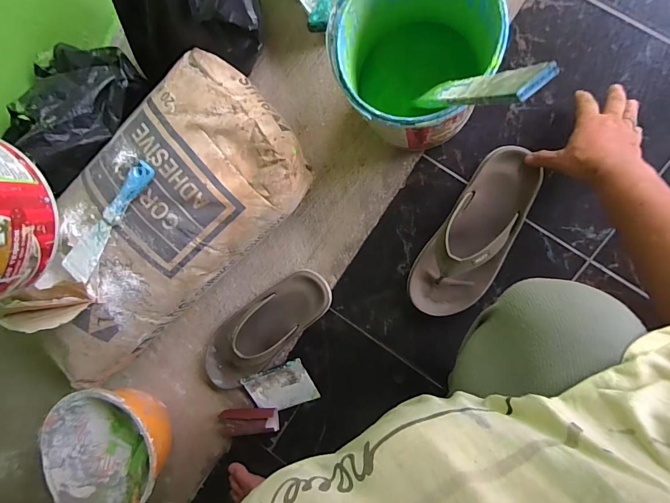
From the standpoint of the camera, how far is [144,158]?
0.52 m

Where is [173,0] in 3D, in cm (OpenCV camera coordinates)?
(-20.4, -31.6, 46.1)

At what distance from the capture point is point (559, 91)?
54.4cm

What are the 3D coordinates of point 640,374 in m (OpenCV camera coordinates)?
(0.221, 0.089, 0.265)

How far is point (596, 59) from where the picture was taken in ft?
1.74

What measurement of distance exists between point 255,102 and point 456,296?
428mm

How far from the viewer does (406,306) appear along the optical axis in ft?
2.04

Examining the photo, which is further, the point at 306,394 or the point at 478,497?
the point at 306,394

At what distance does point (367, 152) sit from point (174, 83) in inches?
11.94

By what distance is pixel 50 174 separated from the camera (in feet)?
1.75

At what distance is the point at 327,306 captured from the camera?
0.62m

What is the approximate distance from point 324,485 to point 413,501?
0.08 meters

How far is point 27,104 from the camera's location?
1.791ft

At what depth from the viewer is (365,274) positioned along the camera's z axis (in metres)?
0.63

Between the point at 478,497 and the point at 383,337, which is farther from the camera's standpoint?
the point at 383,337

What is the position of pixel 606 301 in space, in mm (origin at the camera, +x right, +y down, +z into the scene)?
(231, 42, 312)

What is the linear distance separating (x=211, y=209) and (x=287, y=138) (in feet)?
0.50

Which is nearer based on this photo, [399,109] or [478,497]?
[478,497]

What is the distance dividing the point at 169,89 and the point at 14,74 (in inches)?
11.16

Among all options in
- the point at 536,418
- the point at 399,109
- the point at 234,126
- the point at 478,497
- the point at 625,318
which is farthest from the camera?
the point at 399,109

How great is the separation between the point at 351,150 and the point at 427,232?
0.616 feet

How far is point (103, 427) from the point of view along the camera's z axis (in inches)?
29.60

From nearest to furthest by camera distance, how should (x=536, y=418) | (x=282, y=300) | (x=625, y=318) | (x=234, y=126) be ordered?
(x=536, y=418), (x=625, y=318), (x=234, y=126), (x=282, y=300)
